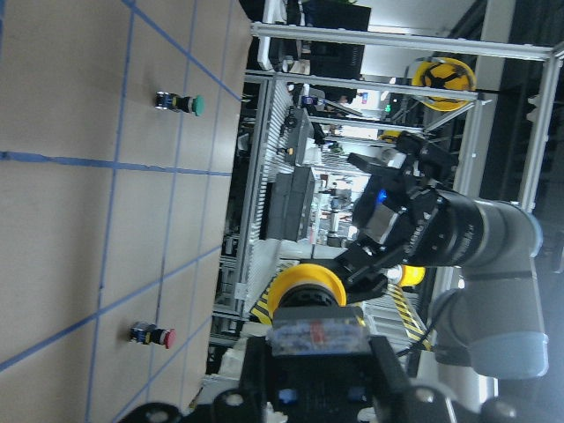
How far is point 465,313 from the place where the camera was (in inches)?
18.50

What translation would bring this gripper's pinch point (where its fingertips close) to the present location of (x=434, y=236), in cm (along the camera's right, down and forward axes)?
(12.1, -3.7, 20.3)

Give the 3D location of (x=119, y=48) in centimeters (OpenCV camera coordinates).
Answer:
(-24.4, -24.5, 60.5)

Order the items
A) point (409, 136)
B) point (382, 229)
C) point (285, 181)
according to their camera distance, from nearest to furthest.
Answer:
1. point (409, 136)
2. point (382, 229)
3. point (285, 181)

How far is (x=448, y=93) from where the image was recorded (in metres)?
1.844

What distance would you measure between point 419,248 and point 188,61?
691 mm

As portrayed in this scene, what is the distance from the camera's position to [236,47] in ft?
3.925

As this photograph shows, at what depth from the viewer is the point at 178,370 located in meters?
1.106

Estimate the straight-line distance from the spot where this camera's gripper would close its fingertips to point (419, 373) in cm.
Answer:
46.6

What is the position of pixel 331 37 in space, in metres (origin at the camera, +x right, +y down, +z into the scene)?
(0.147, -0.547, 1.271)

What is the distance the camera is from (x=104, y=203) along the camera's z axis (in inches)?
24.77

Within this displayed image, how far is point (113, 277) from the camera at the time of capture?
27.02 inches

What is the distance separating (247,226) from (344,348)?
5.934 ft

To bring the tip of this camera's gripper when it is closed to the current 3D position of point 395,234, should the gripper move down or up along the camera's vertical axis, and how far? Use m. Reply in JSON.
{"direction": "up", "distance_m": 0.039}

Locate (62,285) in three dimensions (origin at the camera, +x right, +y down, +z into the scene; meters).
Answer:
(-0.302, 0.098, 0.554)

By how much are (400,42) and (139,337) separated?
1.091m

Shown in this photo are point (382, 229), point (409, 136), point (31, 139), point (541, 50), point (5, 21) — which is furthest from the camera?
point (541, 50)

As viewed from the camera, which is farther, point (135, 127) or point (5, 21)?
point (135, 127)

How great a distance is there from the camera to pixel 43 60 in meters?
0.460

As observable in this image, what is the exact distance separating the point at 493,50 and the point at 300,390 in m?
1.360

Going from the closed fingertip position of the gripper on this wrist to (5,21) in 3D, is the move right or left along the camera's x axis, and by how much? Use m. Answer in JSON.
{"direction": "left", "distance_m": 0.288}

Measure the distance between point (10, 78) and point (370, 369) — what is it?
1.512ft

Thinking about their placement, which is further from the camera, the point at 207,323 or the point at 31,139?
the point at 207,323

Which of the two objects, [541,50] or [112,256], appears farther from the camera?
[541,50]

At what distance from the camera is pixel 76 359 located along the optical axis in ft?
2.004

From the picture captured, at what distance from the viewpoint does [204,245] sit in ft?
3.862

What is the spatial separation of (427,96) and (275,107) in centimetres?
73.1
